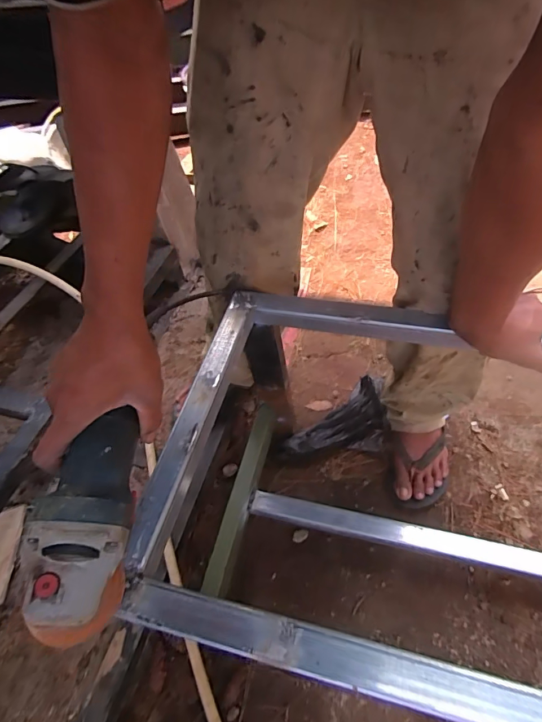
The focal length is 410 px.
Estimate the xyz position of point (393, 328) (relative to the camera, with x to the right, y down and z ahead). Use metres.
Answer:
(0.162, -0.044, 0.527)

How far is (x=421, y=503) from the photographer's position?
2.448 feet

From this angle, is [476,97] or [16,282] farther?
[16,282]

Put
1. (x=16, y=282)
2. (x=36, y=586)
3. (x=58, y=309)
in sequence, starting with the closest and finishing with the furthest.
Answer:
(x=36, y=586), (x=58, y=309), (x=16, y=282)

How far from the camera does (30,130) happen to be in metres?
1.44

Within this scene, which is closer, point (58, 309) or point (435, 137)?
point (435, 137)

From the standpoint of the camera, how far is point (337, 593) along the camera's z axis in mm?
704

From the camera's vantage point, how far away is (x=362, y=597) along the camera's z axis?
696 mm

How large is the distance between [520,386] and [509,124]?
771 mm

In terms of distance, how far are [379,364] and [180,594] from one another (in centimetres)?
71.1

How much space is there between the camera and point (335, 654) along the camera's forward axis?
337 millimetres

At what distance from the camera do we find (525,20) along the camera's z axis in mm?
314

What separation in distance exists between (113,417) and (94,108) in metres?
0.26

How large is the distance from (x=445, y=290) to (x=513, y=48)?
0.22 m

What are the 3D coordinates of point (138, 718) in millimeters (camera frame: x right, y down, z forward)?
(-195, 531, 652)

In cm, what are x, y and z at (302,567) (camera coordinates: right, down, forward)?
(5.8, 35.7, 73.2)

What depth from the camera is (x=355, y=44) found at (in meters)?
0.38

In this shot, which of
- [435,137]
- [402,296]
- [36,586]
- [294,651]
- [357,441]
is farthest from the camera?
[357,441]

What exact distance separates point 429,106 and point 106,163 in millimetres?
302

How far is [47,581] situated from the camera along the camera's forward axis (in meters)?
0.31

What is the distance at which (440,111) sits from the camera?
14.58 inches

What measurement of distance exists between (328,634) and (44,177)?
1.19 metres

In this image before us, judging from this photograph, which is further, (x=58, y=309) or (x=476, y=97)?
(x=58, y=309)
